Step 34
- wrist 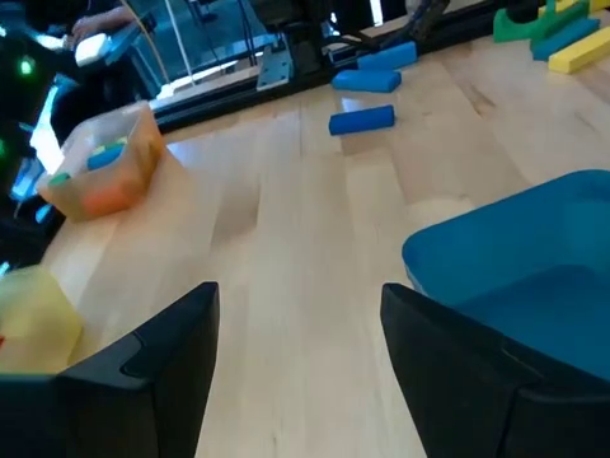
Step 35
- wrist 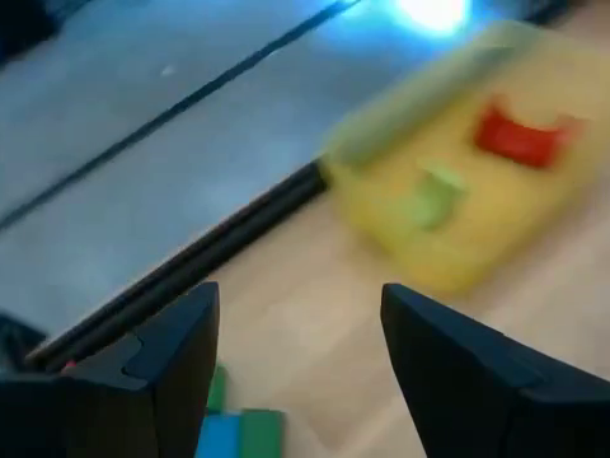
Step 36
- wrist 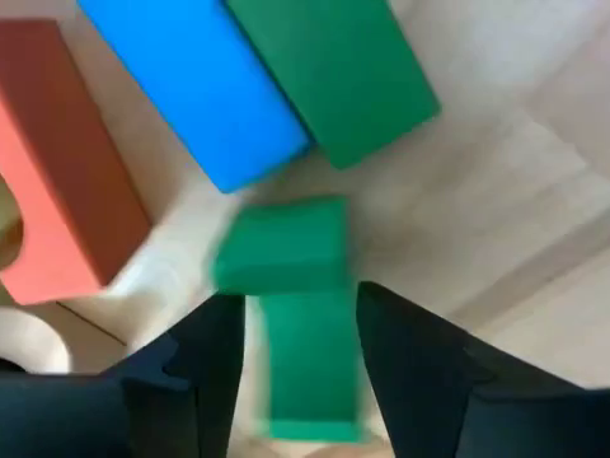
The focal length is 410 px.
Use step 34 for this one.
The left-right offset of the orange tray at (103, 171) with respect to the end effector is 0.191 metres left.
